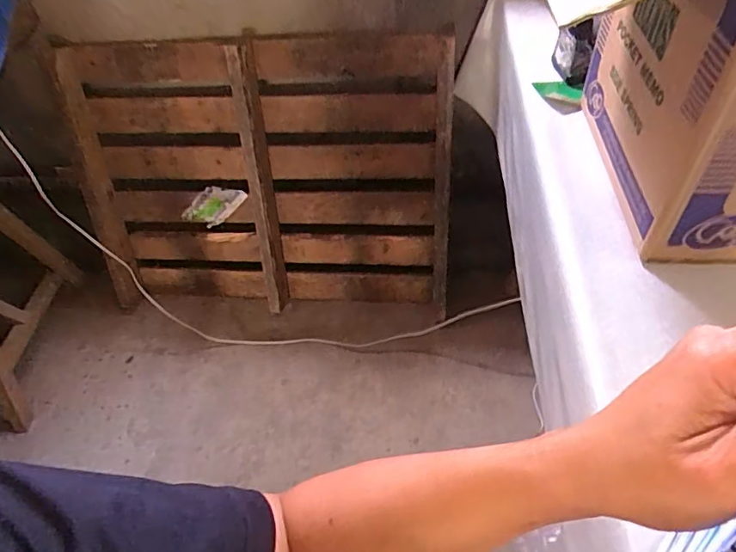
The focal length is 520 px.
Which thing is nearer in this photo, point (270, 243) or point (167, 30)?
point (167, 30)

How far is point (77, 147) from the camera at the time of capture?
133.7cm

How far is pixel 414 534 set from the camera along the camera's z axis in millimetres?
265

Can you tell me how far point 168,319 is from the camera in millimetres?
1476

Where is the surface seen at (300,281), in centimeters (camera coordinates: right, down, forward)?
(-19.8, 1.6, 151.3)

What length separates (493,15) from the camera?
3.384 feet

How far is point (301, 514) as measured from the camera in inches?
11.88

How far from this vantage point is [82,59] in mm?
1249

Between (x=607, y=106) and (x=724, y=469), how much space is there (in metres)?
0.523

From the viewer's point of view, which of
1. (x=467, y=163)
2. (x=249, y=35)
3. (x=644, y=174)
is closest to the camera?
(x=644, y=174)

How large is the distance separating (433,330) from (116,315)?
912 millimetres

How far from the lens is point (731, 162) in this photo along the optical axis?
423mm

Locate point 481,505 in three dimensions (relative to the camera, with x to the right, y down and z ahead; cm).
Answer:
(5.3, 10.6, 23.8)

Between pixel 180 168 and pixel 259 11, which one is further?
pixel 180 168

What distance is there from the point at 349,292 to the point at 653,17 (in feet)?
3.685

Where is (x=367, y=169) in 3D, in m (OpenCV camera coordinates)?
(-0.001, -0.263, 1.278)

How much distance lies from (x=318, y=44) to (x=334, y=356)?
2.592 feet

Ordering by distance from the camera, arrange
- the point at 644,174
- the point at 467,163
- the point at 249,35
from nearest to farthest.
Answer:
the point at 644,174
the point at 249,35
the point at 467,163

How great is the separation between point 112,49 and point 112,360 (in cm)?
80.8

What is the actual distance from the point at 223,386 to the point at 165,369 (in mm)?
181

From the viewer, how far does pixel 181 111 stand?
4.257 feet

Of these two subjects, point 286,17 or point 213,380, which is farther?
point 213,380

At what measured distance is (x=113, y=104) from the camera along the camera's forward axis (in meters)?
1.275
